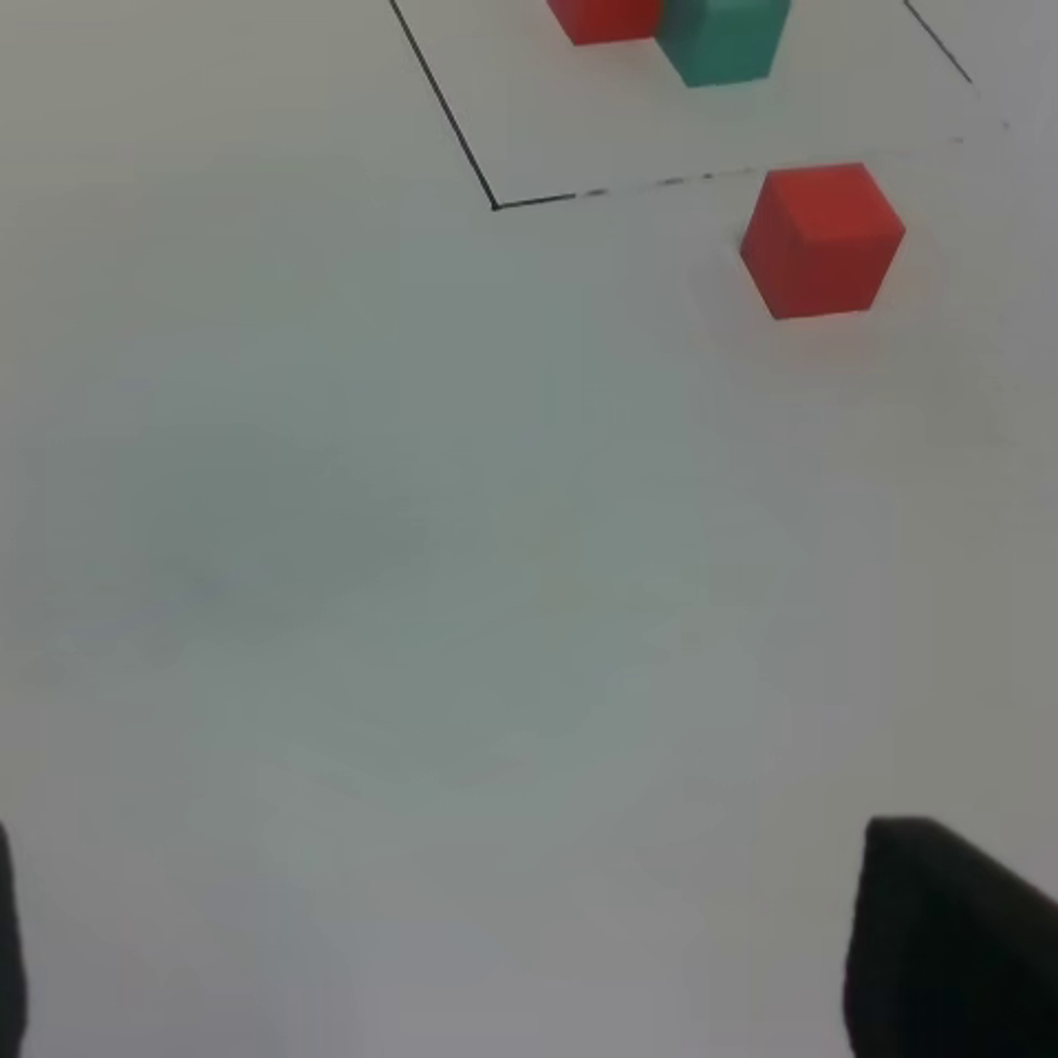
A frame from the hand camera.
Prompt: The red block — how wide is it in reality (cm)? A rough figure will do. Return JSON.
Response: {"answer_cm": 6}

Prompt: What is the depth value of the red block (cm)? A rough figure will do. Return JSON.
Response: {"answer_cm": 48}

